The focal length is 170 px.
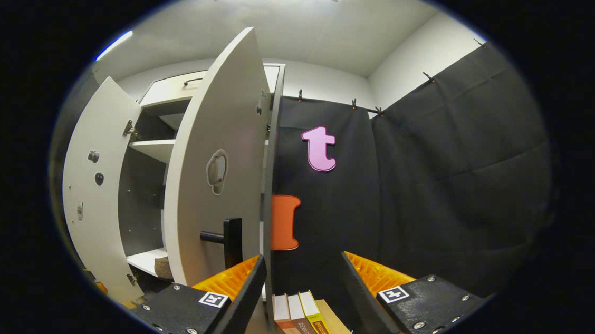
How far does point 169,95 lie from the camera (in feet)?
1.272

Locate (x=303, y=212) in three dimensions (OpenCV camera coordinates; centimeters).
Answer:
(2.8, 25.4, 81.1)

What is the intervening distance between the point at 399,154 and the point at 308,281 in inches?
35.98

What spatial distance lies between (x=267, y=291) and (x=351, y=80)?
2232 millimetres

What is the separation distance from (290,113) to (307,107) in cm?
12.4

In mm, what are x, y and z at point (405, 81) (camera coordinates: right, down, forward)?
(1049, -970, 1187)

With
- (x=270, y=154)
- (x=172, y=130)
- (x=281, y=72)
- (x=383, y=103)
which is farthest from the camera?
(x=383, y=103)

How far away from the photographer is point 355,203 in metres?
0.818

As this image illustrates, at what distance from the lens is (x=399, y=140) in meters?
0.816

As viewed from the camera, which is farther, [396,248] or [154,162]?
[396,248]

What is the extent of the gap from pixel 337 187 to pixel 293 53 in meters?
1.920

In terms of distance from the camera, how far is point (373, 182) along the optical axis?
855 millimetres

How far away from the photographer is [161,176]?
0.581m

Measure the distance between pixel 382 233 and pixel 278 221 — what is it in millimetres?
567

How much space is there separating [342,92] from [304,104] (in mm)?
872

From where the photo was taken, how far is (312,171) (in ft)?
2.875

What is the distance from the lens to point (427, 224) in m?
0.540

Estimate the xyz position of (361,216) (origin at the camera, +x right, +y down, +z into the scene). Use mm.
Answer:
(332, 288, 792)

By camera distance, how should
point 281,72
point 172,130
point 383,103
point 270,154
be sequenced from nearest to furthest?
point 270,154
point 281,72
point 172,130
point 383,103

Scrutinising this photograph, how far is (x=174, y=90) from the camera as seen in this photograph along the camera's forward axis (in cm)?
39.5

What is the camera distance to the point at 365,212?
0.800 m

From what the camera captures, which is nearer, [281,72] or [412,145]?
[281,72]
